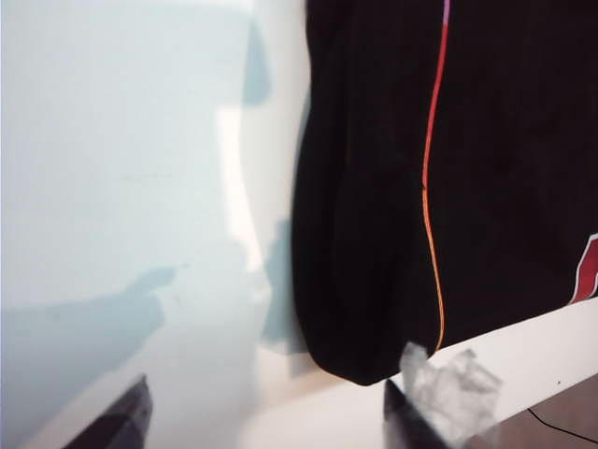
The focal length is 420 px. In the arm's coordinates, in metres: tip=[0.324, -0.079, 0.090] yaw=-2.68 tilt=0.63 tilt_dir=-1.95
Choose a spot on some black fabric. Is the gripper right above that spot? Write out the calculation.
Black fabric: at (492, 290)
Where the gripper would land: (193, 312)
Offset right in the image: about 0.158 m
Offset up in the image: about -0.007 m (measured parallel to the ground, though from here the point appears above the landing spot)
Image right, in the arm's axes = (cos(yaw), sin(yaw)) = (cos(-2.68), sin(-2.68)) = (-0.895, -0.445)
Image up, in the arm's axes = (-sin(yaw), cos(yaw)) = (0.445, -0.895)
Move = offset right * image right + offset up * image up = 0.158 * (-0.895, -0.445) + (-0.007) * (0.445, -0.895) = (-0.145, -0.064) m
New position = tip + move = (0.324, -0.079) + (-0.145, -0.064) = (0.179, -0.143) m
Distance to move = sqrt((-0.145)^2 + (-0.064)^2) = 0.158 m
Lined up (within 0.02 m)? 0.158 >= 0.02, so no
